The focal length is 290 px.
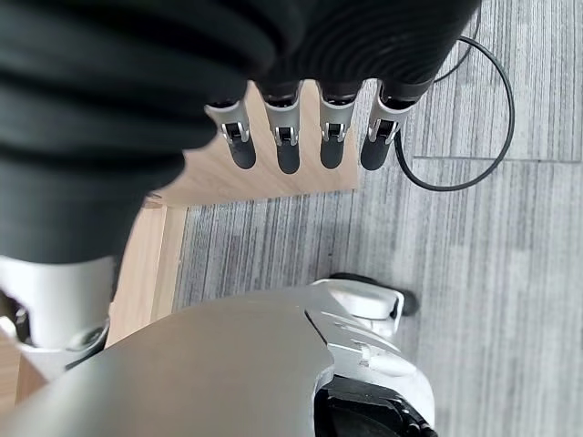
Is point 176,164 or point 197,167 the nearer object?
point 176,164

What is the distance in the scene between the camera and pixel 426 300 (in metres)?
0.558

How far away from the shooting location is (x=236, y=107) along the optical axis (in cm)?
14.4

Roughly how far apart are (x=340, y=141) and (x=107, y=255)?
0.425ft

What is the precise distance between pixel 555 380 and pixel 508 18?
2.323 feet

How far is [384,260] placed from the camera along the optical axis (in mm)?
583

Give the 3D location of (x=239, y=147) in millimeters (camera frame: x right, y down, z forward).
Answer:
(-23, -53, 176)

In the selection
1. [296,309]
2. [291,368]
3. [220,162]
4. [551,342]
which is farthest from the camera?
[551,342]

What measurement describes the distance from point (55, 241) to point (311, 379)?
4.19 inches

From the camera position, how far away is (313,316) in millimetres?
197

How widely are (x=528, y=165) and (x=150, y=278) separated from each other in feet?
2.625

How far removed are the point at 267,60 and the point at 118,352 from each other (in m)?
0.116

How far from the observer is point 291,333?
0.155 m

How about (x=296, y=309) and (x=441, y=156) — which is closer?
(x=296, y=309)

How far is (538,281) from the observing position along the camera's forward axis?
51.7cm

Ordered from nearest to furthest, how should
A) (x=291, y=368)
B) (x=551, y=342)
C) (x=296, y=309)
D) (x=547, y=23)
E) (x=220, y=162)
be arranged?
(x=291, y=368) < (x=296, y=309) < (x=220, y=162) < (x=551, y=342) < (x=547, y=23)

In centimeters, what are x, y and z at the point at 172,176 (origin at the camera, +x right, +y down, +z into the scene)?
(-2.9, -1.6, 8.0)

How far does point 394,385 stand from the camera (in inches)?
6.30

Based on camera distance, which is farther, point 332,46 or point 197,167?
point 197,167

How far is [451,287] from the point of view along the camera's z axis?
1.806ft

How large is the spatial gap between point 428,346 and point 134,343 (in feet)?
1.905

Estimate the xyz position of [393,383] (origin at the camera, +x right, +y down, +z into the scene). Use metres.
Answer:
(0.065, 0.083, 0.159)

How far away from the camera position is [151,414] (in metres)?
0.091
